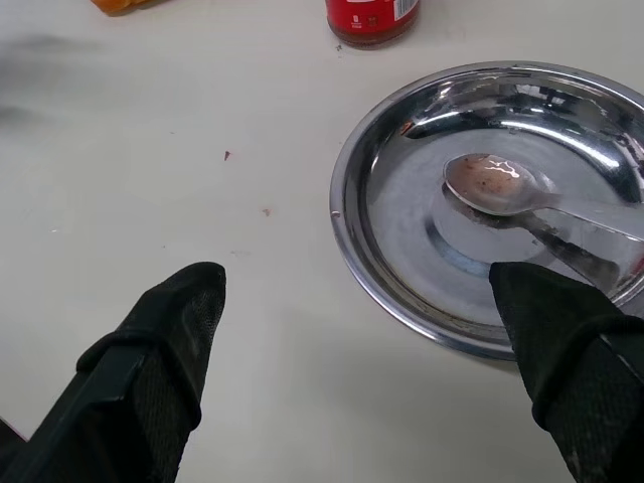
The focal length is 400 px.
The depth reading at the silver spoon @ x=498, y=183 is 6.9 inches.
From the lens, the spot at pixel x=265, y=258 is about 7.3 inches away.
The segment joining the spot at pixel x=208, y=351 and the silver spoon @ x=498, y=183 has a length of 5.7 inches.
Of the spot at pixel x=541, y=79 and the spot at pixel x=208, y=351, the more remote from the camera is the spot at pixel x=541, y=79.
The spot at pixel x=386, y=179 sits 7.3 inches from the camera.
